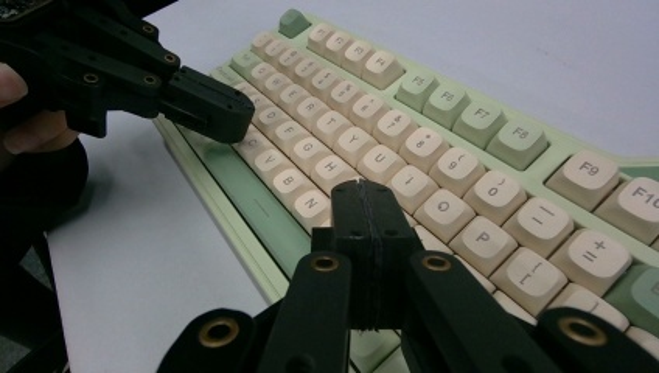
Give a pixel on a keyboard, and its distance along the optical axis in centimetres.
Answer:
468,126, 15.3 cm
